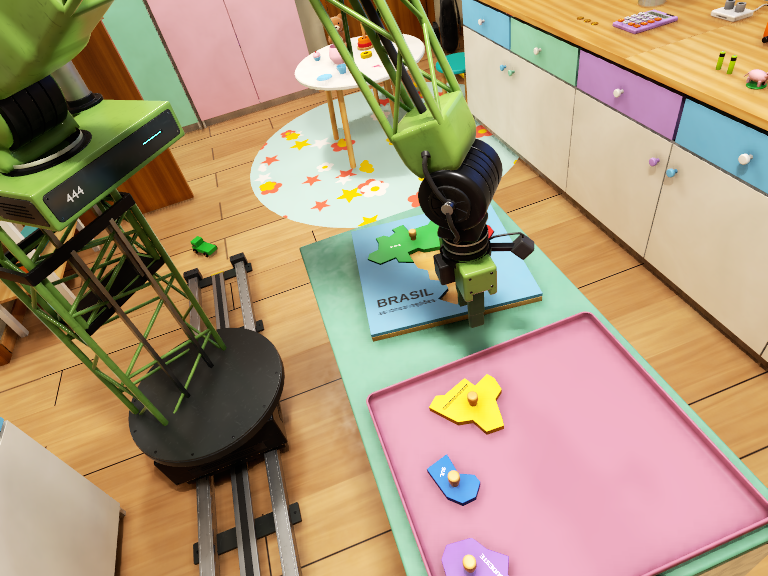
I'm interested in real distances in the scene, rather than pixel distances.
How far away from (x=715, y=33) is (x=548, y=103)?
0.640m

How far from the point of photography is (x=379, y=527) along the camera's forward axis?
4.606 ft

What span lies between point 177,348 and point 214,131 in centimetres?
258.8

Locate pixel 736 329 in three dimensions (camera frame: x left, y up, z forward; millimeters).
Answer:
(-1116, -131, 1554)

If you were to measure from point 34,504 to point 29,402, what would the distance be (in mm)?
1021

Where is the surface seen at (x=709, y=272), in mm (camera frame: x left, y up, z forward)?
(-1047, 50, 1580)

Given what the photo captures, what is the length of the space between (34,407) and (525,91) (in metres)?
2.499

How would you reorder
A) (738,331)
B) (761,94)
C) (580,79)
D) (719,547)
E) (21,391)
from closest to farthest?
(719,547), (761,94), (738,331), (580,79), (21,391)

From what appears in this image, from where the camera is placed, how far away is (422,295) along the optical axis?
35.70 inches

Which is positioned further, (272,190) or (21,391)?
(272,190)

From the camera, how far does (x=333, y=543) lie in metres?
1.395

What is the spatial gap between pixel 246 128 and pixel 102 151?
279.1 centimetres

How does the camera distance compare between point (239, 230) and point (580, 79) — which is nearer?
point (580, 79)

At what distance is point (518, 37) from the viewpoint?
7.125 ft

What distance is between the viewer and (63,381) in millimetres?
2042

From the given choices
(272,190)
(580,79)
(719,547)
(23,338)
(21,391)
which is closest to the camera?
(719,547)

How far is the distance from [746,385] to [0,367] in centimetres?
289.1

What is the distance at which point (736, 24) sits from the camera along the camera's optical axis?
162.8 centimetres

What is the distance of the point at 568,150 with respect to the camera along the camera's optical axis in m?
2.104

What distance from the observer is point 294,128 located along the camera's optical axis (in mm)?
3389

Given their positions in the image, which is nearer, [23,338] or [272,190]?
[23,338]

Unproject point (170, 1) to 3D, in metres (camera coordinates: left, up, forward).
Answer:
(1.347, 1.808, 3.098)

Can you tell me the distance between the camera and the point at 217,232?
2.636 m
